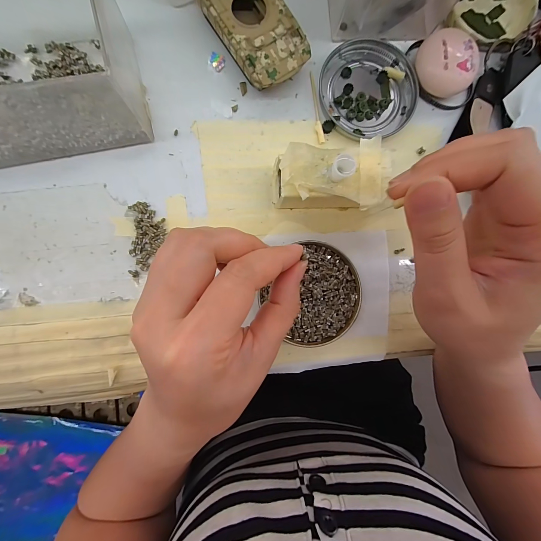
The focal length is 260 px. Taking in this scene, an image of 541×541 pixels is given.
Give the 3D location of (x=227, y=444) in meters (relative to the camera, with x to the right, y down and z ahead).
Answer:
(-0.045, 0.182, 0.276)

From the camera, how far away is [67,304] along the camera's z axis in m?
0.198

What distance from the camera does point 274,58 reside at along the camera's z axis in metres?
0.191

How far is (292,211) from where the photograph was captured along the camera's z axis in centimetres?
21.2

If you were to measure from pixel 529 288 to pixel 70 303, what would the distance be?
0.272 m

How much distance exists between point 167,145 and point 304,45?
126 mm

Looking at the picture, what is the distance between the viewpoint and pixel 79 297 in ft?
0.654

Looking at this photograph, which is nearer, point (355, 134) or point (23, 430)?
point (355, 134)

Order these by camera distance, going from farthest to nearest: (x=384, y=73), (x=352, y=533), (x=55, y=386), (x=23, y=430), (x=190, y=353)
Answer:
(x=23, y=430) → (x=384, y=73) → (x=55, y=386) → (x=352, y=533) → (x=190, y=353)

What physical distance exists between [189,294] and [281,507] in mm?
169

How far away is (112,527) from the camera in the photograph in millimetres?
204

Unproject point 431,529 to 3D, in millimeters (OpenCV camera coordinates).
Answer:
(99, 159, 161)

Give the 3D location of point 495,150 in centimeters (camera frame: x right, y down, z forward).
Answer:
(8.8, -4.7, 10.3)

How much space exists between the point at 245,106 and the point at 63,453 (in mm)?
621

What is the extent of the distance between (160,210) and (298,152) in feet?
0.369

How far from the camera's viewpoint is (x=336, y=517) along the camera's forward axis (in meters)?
0.172

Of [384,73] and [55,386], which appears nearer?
[55,386]

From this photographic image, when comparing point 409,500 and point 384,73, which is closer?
point 409,500

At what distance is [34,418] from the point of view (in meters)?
0.438

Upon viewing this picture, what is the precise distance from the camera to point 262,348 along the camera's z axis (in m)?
0.138

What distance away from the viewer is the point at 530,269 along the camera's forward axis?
10.7 cm

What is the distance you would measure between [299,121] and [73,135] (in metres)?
0.167

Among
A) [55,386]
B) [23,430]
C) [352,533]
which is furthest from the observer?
[23,430]
